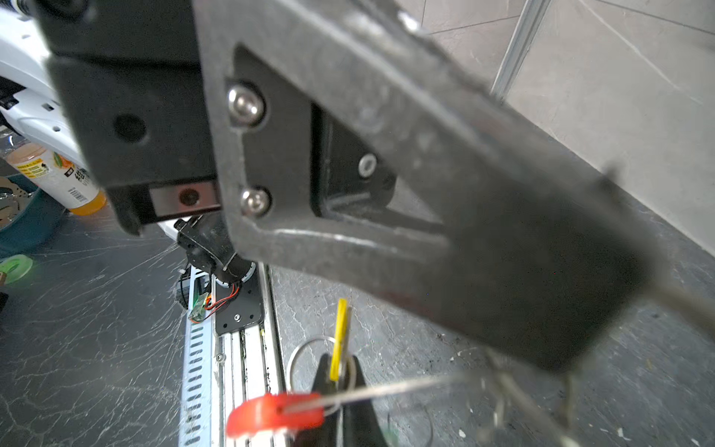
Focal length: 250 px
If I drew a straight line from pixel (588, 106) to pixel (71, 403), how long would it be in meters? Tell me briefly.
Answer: The actual distance between pixel (588, 106) and pixel (71, 403) is close to 1.037 m.
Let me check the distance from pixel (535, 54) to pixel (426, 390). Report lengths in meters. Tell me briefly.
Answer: Measured in 3D, the distance from pixel (535, 54) to pixel (426, 390) is 0.772 m.
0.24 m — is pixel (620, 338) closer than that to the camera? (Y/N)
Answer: N
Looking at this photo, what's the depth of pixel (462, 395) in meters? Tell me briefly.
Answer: The estimated depth of pixel (462, 395) from the camera is 0.321 m.
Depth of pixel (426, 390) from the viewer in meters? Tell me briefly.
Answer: Seen from the camera, pixel (426, 390) lies at a depth of 0.327 m.
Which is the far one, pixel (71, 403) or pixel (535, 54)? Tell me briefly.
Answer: Comparing how far pixel (71, 403) and pixel (535, 54) are from the camera, the farther is pixel (535, 54).
